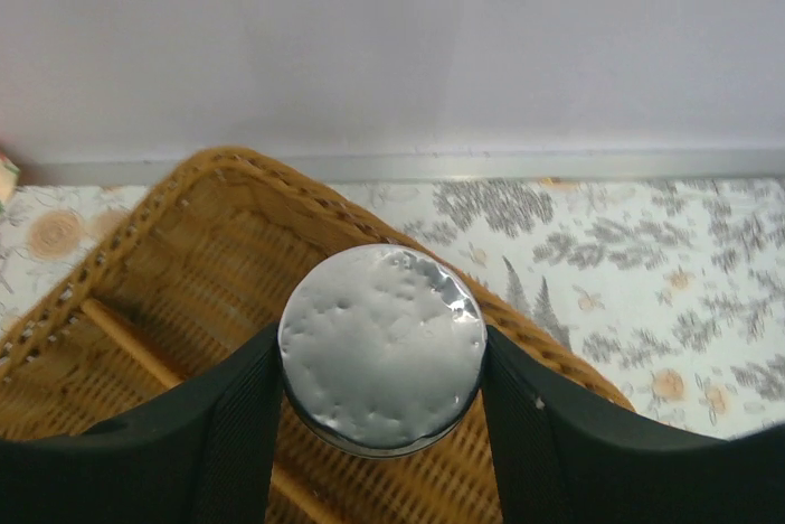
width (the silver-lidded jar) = 5.4cm.
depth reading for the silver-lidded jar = 12.5cm.
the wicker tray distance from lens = 27.8cm.
